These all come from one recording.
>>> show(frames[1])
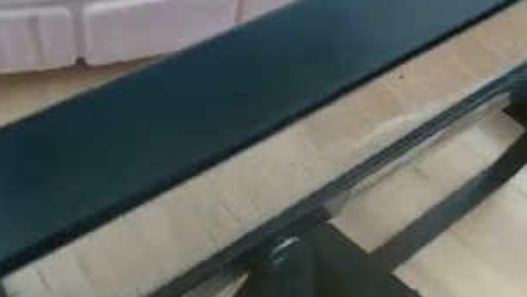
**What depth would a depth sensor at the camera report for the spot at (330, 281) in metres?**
0.081 m

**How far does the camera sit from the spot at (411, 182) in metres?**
0.263 m

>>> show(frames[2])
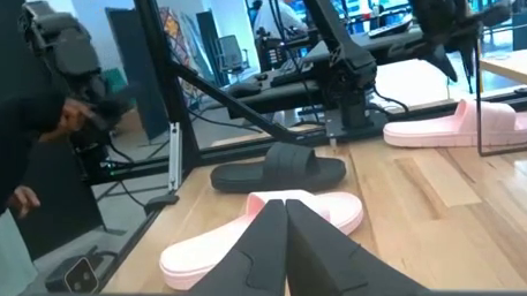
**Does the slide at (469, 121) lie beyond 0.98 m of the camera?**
No

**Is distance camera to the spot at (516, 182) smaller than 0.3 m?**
No

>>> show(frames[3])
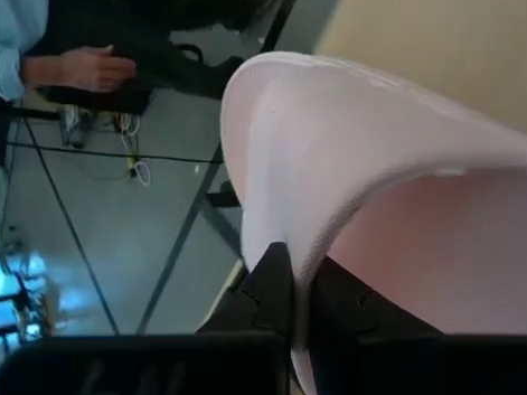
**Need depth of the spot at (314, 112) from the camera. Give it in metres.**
0.121 m

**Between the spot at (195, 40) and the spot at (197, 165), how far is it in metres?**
0.646 m

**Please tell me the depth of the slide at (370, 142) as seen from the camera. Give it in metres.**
0.092 m

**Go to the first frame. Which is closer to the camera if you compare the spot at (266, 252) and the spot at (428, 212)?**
The spot at (266, 252)

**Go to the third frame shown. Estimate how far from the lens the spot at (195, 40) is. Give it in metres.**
1.866 m

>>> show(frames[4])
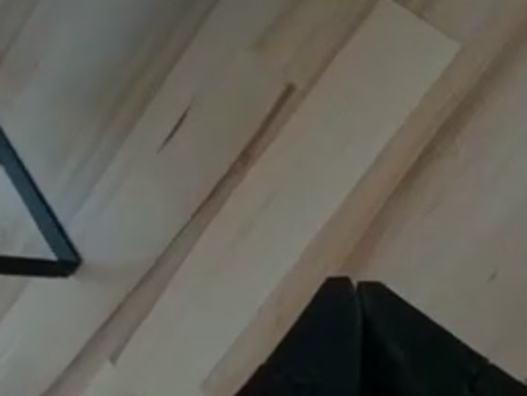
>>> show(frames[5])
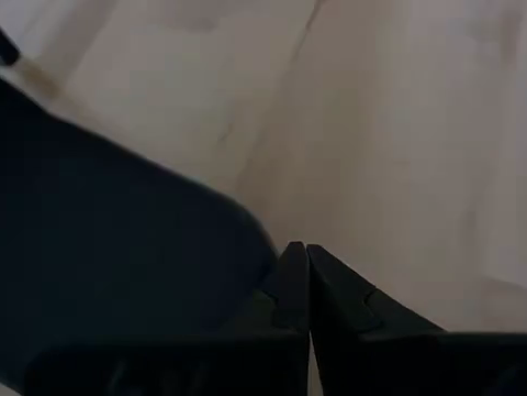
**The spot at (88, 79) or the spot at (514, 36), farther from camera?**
The spot at (88, 79)

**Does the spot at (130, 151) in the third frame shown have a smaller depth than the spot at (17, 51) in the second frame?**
No

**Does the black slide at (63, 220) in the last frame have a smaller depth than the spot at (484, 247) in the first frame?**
Yes

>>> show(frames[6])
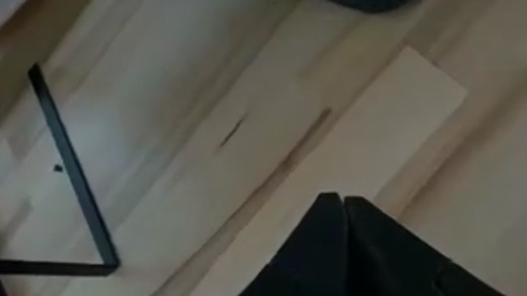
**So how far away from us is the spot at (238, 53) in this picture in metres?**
0.328 m

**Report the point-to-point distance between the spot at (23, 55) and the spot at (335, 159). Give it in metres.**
0.152 m

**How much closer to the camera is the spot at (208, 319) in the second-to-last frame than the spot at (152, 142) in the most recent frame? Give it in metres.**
0.224 m

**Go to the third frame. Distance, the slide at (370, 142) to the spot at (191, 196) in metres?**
1.818 m

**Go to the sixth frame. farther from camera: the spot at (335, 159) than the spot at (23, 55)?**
Yes

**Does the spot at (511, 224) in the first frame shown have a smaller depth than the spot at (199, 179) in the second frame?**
Yes

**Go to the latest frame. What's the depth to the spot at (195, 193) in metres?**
0.322 m

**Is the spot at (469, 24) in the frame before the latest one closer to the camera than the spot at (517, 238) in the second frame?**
Yes

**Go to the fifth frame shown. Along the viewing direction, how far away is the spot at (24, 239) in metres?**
0.151 m

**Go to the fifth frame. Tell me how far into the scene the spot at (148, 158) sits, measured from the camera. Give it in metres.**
0.160 m

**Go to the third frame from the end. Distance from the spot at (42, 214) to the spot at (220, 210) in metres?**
0.114 m

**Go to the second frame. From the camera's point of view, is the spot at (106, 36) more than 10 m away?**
No

